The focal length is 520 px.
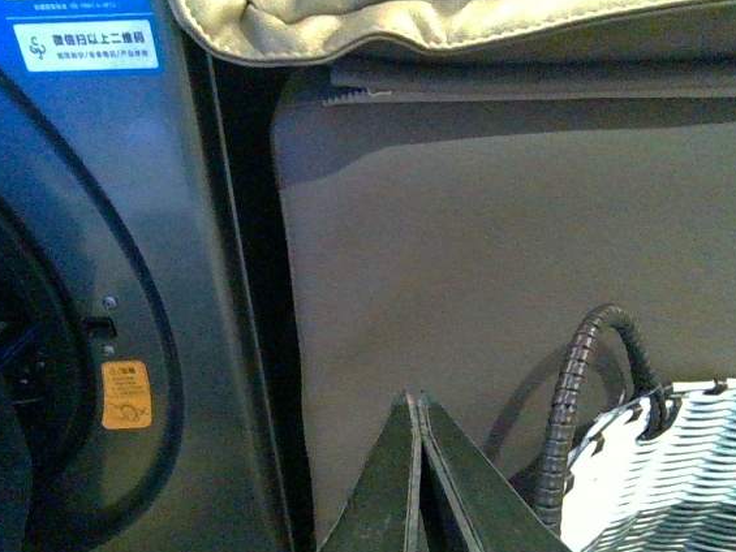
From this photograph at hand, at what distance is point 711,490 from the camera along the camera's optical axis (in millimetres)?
383

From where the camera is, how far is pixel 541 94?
0.853 feet

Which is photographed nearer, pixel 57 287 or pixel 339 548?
pixel 339 548

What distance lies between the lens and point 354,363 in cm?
34.9

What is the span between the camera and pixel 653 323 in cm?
32.1

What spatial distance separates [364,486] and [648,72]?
26.3 cm

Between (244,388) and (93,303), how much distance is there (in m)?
0.109

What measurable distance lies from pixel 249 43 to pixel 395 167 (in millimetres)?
99

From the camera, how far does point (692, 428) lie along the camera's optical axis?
1.125ft

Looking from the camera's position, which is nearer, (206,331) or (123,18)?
(123,18)

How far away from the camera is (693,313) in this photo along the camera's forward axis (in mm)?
316

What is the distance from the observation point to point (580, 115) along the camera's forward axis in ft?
0.866

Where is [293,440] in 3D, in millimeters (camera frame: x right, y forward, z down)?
(-59, 410, 132)

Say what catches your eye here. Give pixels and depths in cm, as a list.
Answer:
- white woven basket (684,490): 37.9 cm
- orange sticker (125,393): 35.6 cm

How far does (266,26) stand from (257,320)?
0.183m

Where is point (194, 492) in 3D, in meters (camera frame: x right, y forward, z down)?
(-0.134, 0.394, 0.168)

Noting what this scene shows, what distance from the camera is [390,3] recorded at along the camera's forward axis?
0.225 meters

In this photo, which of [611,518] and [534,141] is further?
[611,518]
